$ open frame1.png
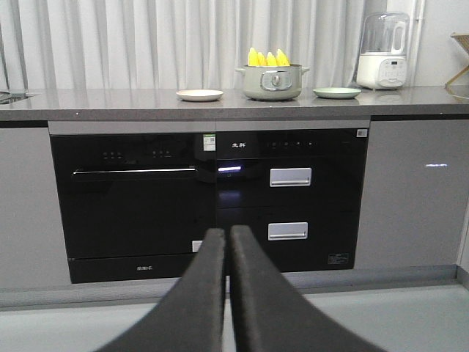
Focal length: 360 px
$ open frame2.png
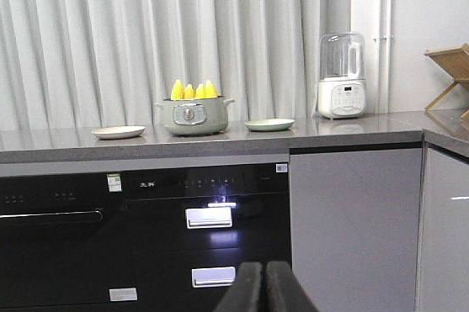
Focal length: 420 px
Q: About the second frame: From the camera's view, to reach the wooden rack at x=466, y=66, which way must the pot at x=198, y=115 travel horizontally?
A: right
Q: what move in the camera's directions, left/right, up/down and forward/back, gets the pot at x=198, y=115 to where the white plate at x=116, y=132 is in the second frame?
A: left: 31.0 cm, down: 5.2 cm and forward: 5.7 cm
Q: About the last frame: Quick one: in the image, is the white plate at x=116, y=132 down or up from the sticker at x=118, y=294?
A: up
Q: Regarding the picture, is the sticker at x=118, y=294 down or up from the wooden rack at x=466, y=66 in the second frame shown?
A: down
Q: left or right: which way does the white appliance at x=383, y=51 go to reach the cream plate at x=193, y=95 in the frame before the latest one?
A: left
